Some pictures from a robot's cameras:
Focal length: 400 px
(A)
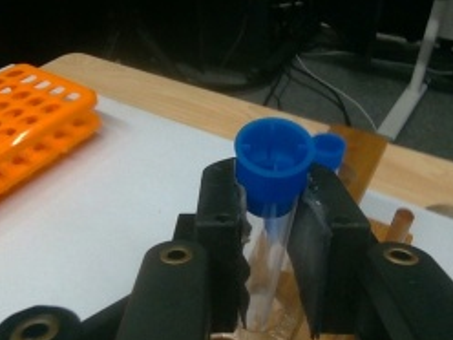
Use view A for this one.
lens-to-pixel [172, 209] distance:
31.8 centimetres
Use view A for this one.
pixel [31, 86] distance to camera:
38.3 centimetres
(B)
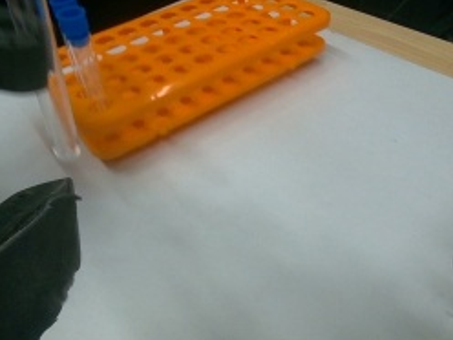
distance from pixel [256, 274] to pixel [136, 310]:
7.0 centimetres
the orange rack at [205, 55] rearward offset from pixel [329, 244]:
7.9 centimetres
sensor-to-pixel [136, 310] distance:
21.9 centimetres
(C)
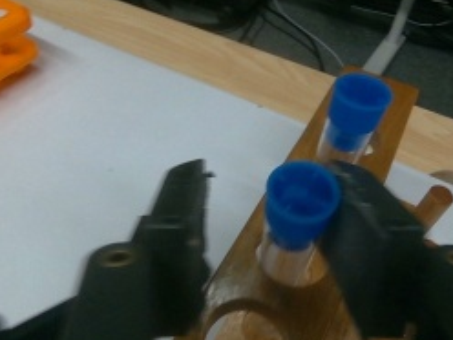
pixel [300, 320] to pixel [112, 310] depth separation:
4.8 centimetres
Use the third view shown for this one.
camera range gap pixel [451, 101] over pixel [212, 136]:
107.3 centimetres
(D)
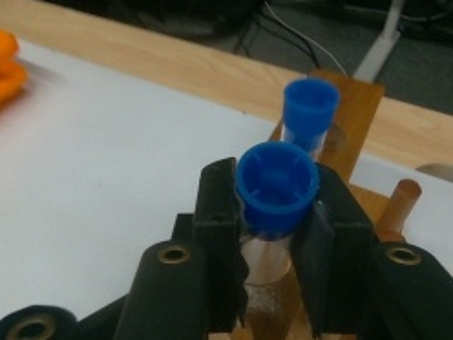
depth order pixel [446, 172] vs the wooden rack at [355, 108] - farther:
pixel [446, 172]
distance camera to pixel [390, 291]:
6.1 centimetres
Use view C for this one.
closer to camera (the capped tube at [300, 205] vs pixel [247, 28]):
the capped tube at [300, 205]
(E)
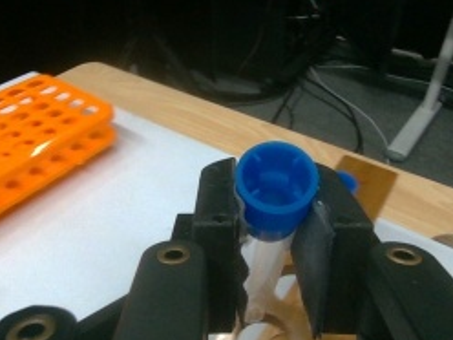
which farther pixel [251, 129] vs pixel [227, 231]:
pixel [251, 129]
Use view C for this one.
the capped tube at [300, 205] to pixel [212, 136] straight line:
19.6 centimetres
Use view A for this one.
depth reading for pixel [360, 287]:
7.2 centimetres
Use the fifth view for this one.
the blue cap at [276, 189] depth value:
7.8 centimetres
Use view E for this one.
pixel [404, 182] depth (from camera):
38.8 centimetres
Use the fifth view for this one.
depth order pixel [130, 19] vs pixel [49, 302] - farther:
pixel [130, 19]
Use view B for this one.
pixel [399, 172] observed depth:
27.7 centimetres
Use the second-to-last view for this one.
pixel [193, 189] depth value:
25.3 centimetres
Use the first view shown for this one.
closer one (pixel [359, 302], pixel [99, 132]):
pixel [359, 302]
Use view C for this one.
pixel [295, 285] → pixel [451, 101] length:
146.7 centimetres
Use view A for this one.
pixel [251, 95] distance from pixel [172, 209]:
137.5 centimetres
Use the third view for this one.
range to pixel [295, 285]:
11.2 centimetres
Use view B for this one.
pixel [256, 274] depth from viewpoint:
22.9 centimetres
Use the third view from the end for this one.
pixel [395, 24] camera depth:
145.8 centimetres
